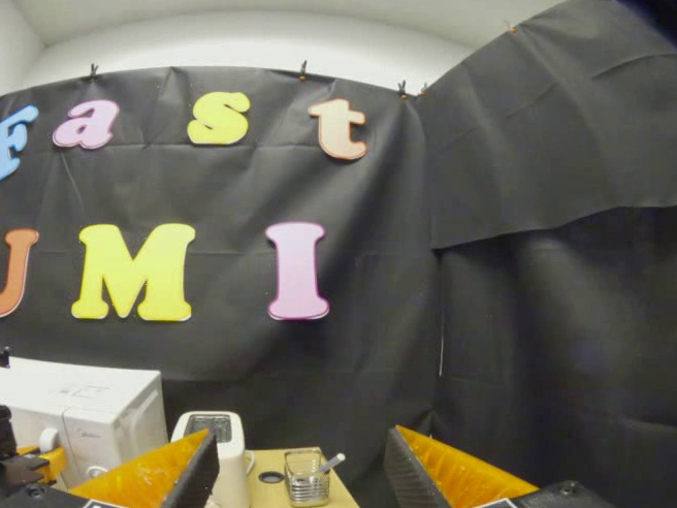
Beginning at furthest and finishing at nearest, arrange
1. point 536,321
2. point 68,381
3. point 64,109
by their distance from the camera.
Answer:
point 64,109, point 536,321, point 68,381

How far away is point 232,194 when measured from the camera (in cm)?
92.6

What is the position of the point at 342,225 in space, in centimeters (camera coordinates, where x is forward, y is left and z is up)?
(96.2, -1.2, 9.4)

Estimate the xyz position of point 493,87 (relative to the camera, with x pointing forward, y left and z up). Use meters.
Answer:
(0.785, -0.475, 0.578)

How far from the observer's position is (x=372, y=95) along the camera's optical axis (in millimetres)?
1153

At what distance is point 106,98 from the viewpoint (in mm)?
853

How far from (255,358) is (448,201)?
755 mm

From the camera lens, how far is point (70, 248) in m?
0.727

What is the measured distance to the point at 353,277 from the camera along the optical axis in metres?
0.954

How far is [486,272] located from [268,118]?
0.856 meters

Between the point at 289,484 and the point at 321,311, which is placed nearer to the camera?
the point at 289,484

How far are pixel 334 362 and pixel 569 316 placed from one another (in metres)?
0.627

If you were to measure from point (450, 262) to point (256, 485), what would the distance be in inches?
32.07

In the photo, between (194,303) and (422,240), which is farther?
(422,240)

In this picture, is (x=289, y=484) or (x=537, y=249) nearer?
(x=289, y=484)

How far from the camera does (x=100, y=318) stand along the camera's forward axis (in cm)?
71.5

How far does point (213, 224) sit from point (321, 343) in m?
0.487

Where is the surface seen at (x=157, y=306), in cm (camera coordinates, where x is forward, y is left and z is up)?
(77.7, 48.1, -14.6)

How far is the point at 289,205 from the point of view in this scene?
958 mm

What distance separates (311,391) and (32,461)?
2.398 ft

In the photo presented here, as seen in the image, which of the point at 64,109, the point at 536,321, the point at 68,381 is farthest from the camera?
the point at 64,109

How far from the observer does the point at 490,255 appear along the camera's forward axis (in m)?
0.786

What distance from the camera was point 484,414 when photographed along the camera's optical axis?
0.700 m
